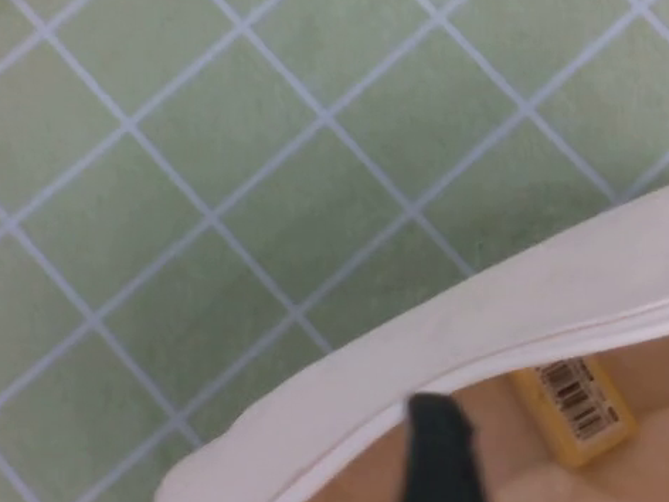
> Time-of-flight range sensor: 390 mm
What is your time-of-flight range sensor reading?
It reads 390 mm.
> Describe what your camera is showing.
A green surface with a grid of pale lines fills most of the view, and below it is part of a white-rimmed container with a tan interior, holding a yellow-orange block with a barcode, with a blurry dark object in front.
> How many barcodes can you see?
You can see one barcode.
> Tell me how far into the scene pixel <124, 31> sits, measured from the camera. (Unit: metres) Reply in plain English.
Pixel <124, 31> is at a depth of 0.298 metres.
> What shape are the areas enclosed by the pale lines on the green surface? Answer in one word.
Square
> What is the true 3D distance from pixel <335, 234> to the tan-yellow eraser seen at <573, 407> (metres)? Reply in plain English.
The direct distance between pixel <335, 234> and the tan-yellow eraser seen at <573, 407> works out to 0.095 metres.
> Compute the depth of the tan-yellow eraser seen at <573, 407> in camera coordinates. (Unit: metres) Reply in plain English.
The camera sees the tan-yellow eraser seen at <573, 407> at a depth of 0.278 metres.
